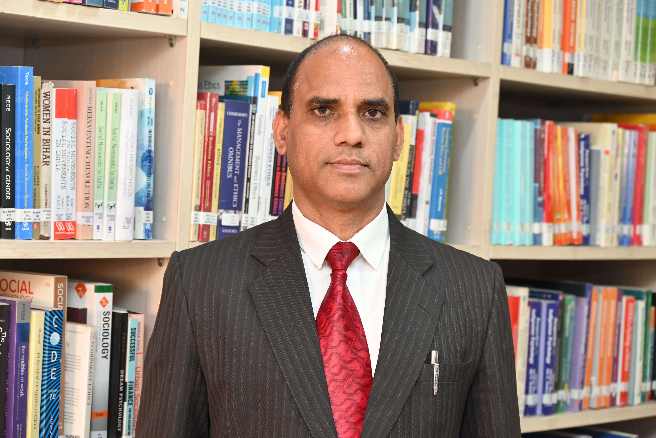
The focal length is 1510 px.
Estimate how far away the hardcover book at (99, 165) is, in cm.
225.4
